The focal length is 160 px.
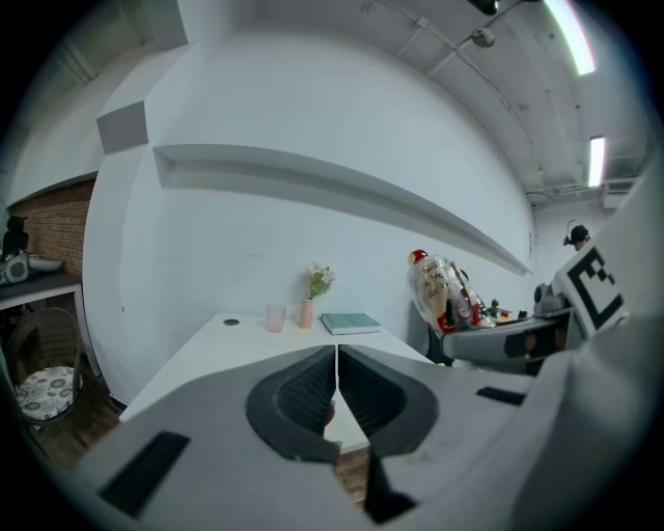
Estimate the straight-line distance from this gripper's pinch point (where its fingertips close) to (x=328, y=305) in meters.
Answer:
0.711

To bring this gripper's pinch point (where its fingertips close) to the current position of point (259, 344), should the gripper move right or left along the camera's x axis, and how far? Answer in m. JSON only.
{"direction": "left", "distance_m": 0.255}

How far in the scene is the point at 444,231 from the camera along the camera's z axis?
1051 millimetres

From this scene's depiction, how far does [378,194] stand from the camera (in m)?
0.855

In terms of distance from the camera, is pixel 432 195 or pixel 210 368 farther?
pixel 432 195

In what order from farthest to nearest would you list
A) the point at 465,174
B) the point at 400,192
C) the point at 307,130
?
the point at 465,174 > the point at 400,192 > the point at 307,130

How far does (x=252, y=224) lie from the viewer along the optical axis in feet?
2.232

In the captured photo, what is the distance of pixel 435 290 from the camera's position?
0.152 metres

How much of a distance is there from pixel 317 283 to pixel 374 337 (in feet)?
1.132

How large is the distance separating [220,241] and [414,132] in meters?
1.297

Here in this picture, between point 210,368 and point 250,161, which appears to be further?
point 250,161

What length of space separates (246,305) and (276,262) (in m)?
0.255

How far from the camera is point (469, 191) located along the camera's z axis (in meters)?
0.946

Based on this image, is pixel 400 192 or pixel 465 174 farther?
pixel 465 174

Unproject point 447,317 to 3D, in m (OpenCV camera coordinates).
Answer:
(0.121, 0.055, 0.139)

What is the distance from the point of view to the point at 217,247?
2.089 ft

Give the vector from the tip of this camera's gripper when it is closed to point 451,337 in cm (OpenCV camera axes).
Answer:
(11.3, 2.1, 1.9)

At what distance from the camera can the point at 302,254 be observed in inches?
29.72

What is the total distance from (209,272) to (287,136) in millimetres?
715

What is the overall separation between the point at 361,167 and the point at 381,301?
732 mm

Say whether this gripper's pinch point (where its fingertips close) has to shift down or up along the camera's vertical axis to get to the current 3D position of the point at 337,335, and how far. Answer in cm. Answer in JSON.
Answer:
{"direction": "down", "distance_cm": 24.4}

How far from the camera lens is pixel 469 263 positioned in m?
1.182

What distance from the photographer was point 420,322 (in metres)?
1.012

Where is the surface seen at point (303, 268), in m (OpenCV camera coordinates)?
(-0.145, 0.014, 0.759)

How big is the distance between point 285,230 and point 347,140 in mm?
530

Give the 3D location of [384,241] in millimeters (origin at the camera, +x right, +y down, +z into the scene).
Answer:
(300, -142, 885)

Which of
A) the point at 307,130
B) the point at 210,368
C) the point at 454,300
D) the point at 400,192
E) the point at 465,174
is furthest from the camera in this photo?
the point at 465,174
